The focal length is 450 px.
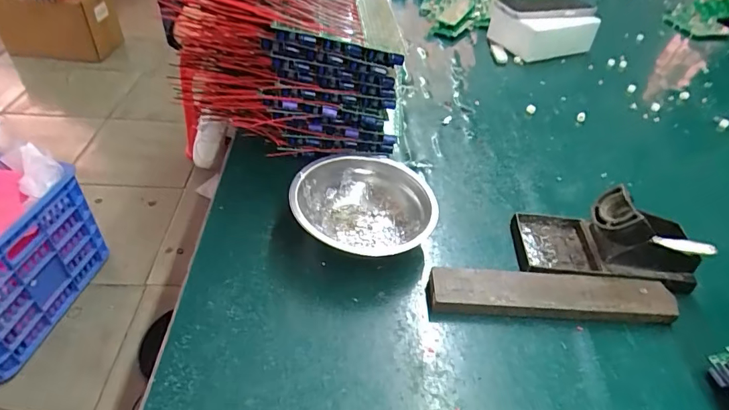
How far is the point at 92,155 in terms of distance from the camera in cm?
149.1

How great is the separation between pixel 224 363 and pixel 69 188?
0.885 m

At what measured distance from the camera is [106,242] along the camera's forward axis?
3.907ft

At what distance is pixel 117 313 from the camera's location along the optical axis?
1062 millimetres

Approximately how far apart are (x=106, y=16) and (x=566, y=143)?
1887mm

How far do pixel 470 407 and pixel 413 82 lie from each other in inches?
17.78

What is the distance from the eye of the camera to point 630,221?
362mm

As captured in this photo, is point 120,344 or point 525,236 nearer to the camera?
point 525,236

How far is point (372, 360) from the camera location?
32.4 cm

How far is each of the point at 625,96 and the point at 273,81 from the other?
0.522 metres

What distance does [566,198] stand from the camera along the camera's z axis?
0.474 meters

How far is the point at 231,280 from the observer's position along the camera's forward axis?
0.367 meters

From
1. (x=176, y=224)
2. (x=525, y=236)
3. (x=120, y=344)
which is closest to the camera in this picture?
(x=525, y=236)

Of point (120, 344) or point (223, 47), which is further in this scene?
point (120, 344)

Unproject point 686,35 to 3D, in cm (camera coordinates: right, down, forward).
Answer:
(63.0, -33.1, 87.4)

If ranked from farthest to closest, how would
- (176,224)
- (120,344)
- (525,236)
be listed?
1. (176,224)
2. (120,344)
3. (525,236)

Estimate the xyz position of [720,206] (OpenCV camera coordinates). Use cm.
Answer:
(40.3, 0.2, 50.5)

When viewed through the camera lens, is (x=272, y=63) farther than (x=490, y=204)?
No

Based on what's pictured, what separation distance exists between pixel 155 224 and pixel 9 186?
37.1cm

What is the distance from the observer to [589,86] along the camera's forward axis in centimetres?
66.9

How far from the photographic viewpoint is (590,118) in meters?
0.593

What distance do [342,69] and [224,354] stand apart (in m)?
0.265

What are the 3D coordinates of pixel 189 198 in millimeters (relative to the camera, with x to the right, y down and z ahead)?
(-518, -19, 1327)
